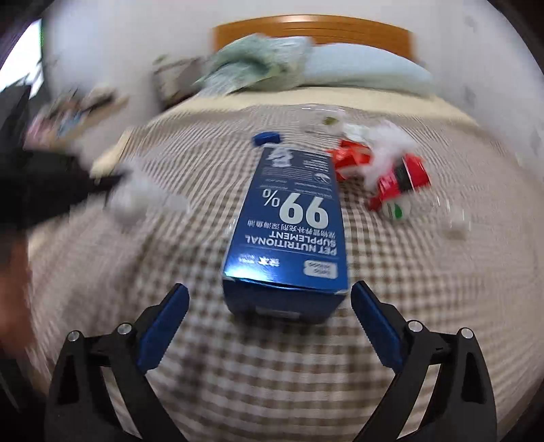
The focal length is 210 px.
[request] How far away from the viewer does the blue cap at (267, 137) sit? No need to be exact.
[reply] 352 millimeters.
[request] Which has the larger distance to the camera, the surface at (383, 337) or the blue pet-supplement box at (289, 221)?
[reply] The blue pet-supplement box at (289, 221).
[request] Depth of the surface at (177, 394) from the viewer? No need to be exact.
[reply] 109 millimeters.
[request] Quick one: depth of the surface at (369, 389)? No need to be exact.
[reply] 103 millimeters.
[request] How far away does the surface at (222, 241) sit from the point where this was shot? No need to be exact.
[reply] 208 millimeters.
